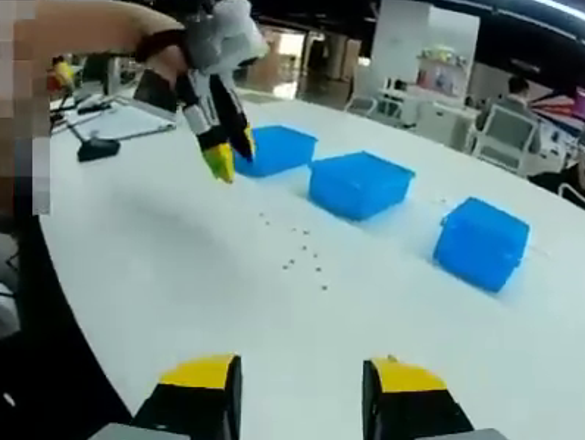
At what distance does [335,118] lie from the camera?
1122 millimetres

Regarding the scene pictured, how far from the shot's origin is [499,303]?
1.032 feet

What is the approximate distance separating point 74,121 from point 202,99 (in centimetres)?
78.0

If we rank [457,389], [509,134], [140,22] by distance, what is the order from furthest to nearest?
[509,134] > [140,22] > [457,389]

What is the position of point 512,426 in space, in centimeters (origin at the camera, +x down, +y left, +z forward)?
(18.0, -18.7, 17.1)

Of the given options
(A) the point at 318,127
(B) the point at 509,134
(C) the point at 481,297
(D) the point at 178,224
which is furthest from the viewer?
(B) the point at 509,134

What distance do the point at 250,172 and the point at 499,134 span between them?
249.6 centimetres

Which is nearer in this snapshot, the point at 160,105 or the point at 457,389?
the point at 457,389

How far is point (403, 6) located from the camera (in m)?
3.65

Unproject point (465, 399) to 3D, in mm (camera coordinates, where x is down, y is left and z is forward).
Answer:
(155, -146, 203)

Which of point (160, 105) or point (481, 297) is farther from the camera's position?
point (160, 105)

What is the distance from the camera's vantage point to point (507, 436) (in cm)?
16.3

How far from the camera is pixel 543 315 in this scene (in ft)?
0.96

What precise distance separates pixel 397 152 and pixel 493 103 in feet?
6.58

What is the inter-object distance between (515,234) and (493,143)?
2.34 m

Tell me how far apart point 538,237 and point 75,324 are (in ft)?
2.45

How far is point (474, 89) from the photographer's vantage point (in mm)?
3814

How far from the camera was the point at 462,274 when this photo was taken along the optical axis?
0.36 m

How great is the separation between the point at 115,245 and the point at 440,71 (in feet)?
13.72

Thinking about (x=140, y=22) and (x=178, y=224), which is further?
(x=178, y=224)

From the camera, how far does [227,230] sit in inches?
15.25

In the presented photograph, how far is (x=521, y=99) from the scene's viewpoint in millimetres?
1969

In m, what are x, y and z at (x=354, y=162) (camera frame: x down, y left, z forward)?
(-0.106, -0.115, 0.557)
